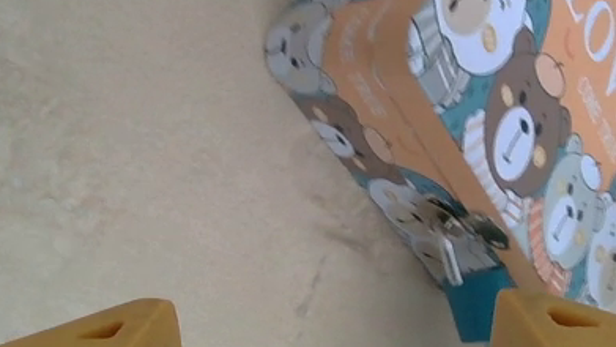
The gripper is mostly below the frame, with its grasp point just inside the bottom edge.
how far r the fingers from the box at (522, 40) 14.0 cm
